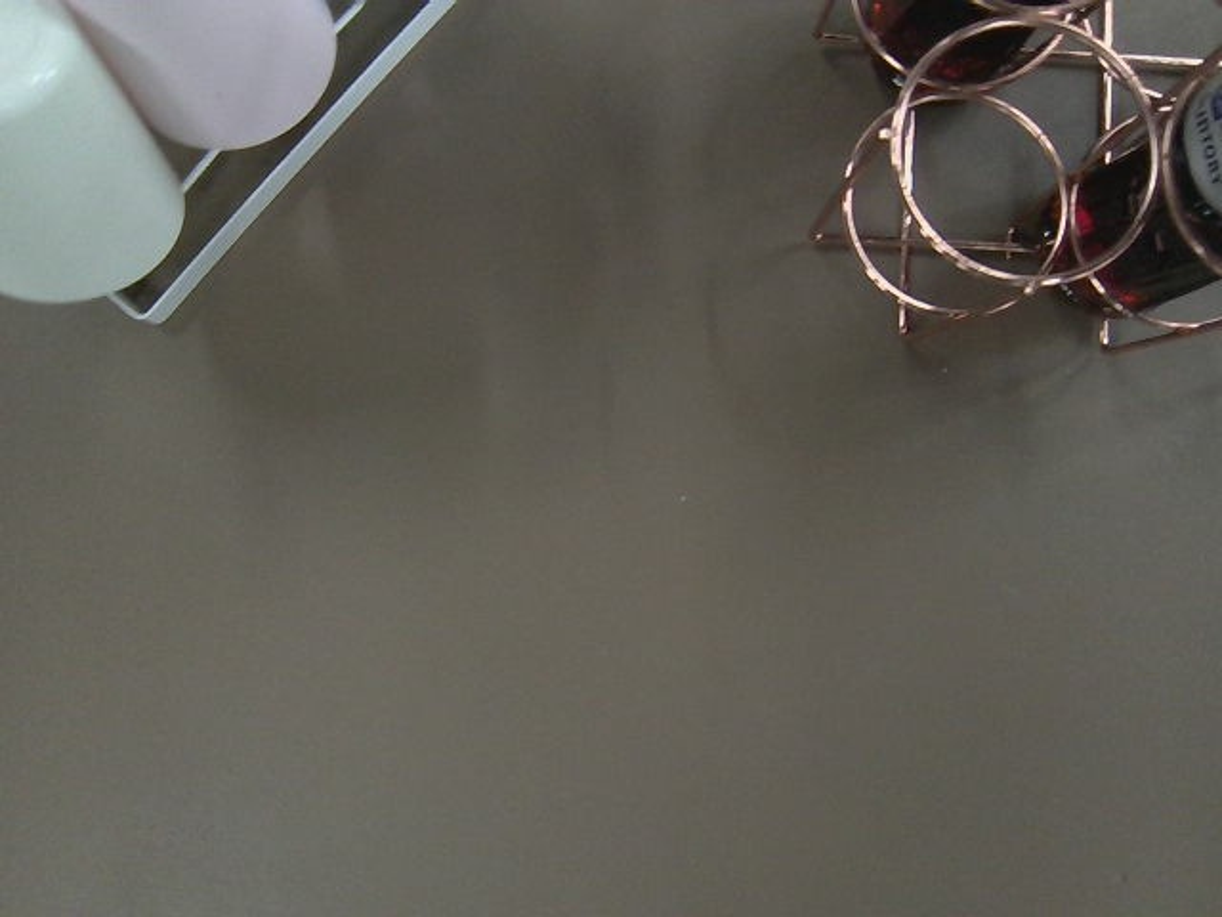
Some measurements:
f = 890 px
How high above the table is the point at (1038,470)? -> 0 mm
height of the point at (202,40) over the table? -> 133 mm
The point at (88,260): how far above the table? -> 100 mm
